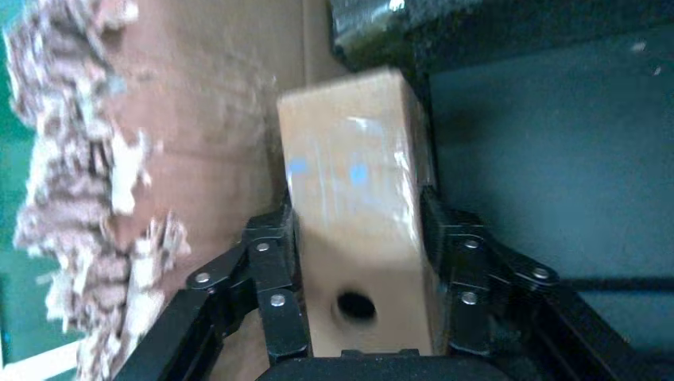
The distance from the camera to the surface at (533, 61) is twenty-seven centimetres.
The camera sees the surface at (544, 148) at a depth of twenty-seven centimetres.
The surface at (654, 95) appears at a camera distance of twenty-four centimetres.
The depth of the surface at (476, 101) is twenty-nine centimetres.
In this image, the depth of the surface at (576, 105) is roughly twenty-six centimetres.
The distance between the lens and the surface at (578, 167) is twenty-six centimetres.
